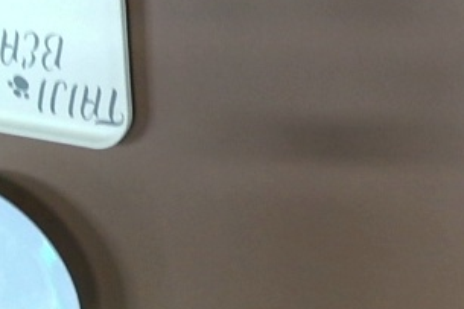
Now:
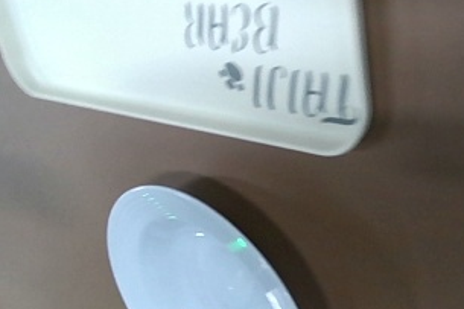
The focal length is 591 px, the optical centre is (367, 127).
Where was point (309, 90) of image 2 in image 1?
[85, 100]
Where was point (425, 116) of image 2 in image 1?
[171, 120]
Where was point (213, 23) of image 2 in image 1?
[5, 44]
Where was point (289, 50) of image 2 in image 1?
[70, 70]
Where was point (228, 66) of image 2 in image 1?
[16, 79]
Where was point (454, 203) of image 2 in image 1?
[190, 181]
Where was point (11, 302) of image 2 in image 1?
out of view
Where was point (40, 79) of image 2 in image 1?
out of view
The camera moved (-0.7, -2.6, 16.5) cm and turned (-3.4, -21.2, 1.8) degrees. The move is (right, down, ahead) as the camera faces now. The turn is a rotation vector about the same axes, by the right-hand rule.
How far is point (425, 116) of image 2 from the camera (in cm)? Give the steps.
In image 1: (171, 120)
Lens distortion: small
Without the rotation = (171, 120) rotated by (3.4, 21.2, -1.8) degrees = (396, 88)
Disparity in x = 396 - 425 = -29 px
Pixels from centre = 396 - 367 = 29 px
Depth = (focal length * move right - pixels from centre * move ahead) / disparity = (591 * (-0.7) - 29 * 16.5) / (-29) = (-413.7 - 478.5) / (-29) = -892.2 / (-29) = 30.8 cm
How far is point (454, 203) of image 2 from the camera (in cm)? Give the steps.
In image 1: (190, 181)
Lens distortion: small
Without the rotation = (190, 181) rotated by (3.4, 21.2, -1.8) degrees = (415, 146)
Disparity in y = 146 - 203 = -57 px
Pixels from centre = 146 - 127 = 19 px
Depth = (focal length * move down - pixels from centre * move ahead) / disparity = (591 * (-2.6) - 19 * 16.5) / (-57) = (-1536.6 - 313.5) / (-57) = -1850.1 / (-57) = 32.5 cm
